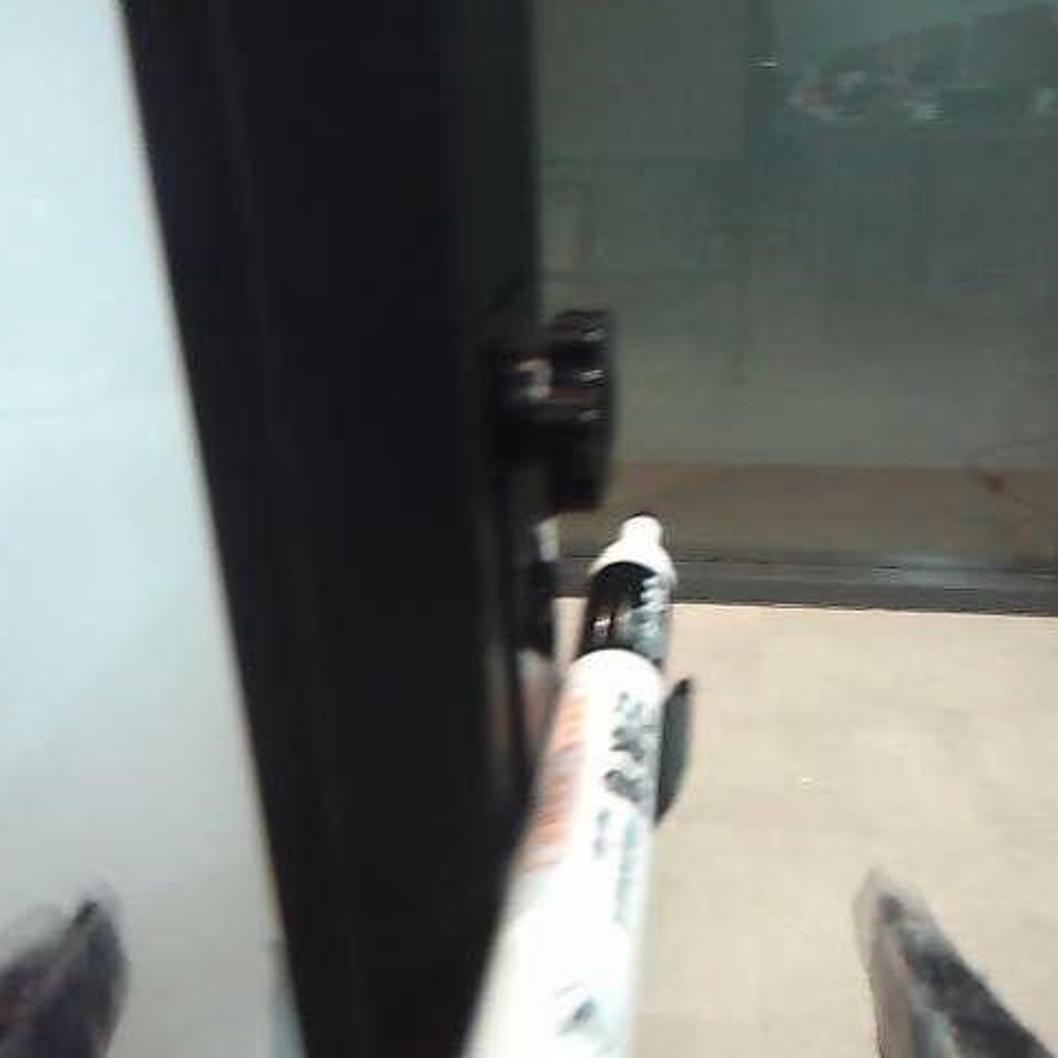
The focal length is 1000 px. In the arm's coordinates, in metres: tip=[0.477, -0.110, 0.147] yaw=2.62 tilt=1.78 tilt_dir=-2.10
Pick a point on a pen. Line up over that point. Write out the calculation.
Pen: at (596, 818)
Where the gripper would land: (494, 970)
Offset right in the picture ≈ 0.009 m
Offset up in the picture ≈ 0.018 m
Picture right, in the arm's axes = (cos(yaw), sin(yaw)) = (cos(2.62), sin(2.62)) = (-0.867, 0.498)
Picture up, in the arm's axes = (-sin(yaw), cos(yaw)) = (-0.498, -0.867)
Move = offset right × picture right + offset up × picture up = 0.009 × (-0.867, 0.498) + 0.018 × (-0.498, -0.867) = (-0.017, -0.011) m
New position = tip + move = (0.477, -0.110) + (-0.017, -0.011) = (0.460, -0.121) m
Distance to move = √((-0.017)² + (-0.011)²) = 0.02025 m
Lined up before moving (within 0.02 m)? 0.02025 ≥ 0.02, so no
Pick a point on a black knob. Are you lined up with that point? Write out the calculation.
Black knob: at (563, 406)
Where the gripper would land: (494, 970)
Offset right in the picture ≈ 0.006 m
Offset up in the picture ≈ 0.021 m
Picture right, in the arm's axes = (cos(yaw), sin(yaw)) = (cos(2.62), sin(2.62)) = (-0.867, 0.498)
Picture up, in the arm's axes = (-sin(yaw), cos(yaw)) = (-0.498, -0.867)
Move = offset right × picture right + offset up × picture up = 0.006 × (-0.867, 0.498) + 0.021 × (-0.498, -0.867) = (-0.016, -0.015) m
New position = tip + move = (0.477, -0.110) + (-0.016, -0.015) = (0.461, -0.125) m
Distance to move = √((-0.016)² + (-0.015)²) = 0.022 m
Lined up (within 0.02 m)? 0.022 ≥ 0.02, so no
